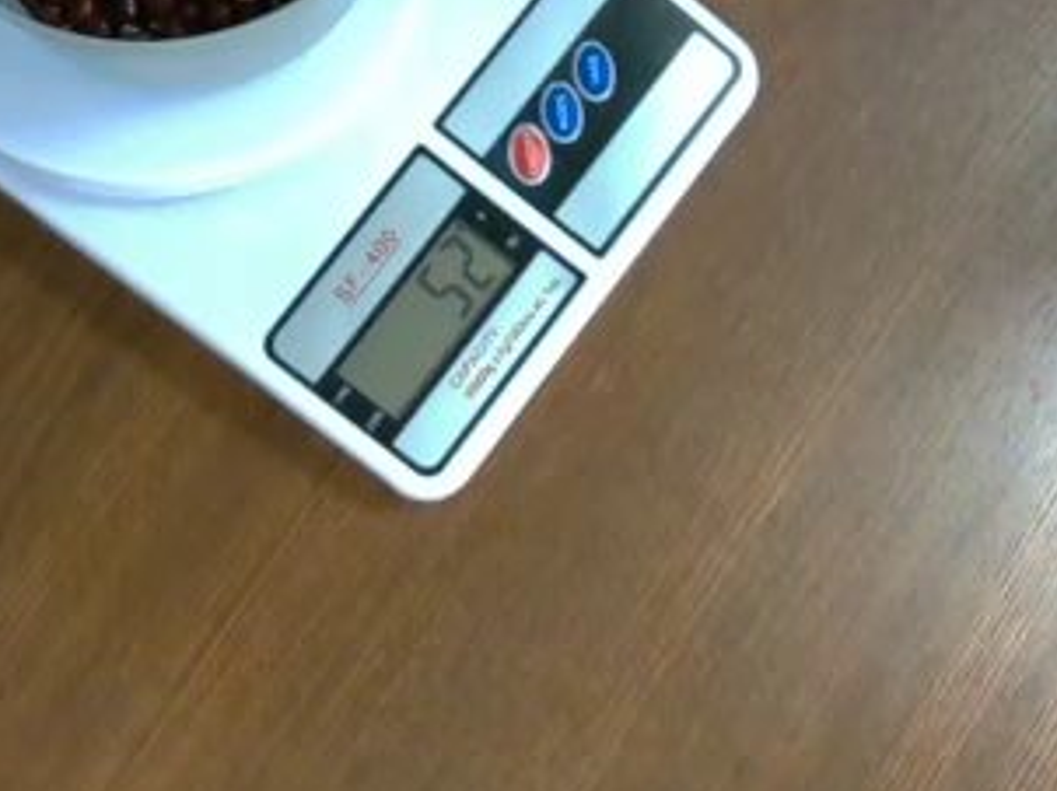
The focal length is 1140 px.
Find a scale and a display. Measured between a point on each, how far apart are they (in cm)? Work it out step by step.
Scale: at (379, 211), depth ≈ 29.2 cm
Display: at (463, 274), depth ≈ 29.4 cm
Offset in the image plane ≈ 2.7 cm
Depth offset = 29.4 - 29.2 = 0.2 cm
Straight-line distance = √(offset in the image plane² + depth offset²) = √(2.7² + 0.2²) = 2.7 cm
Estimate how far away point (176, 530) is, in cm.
30.3
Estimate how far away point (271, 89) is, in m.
0.274
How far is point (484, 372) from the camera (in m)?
0.294
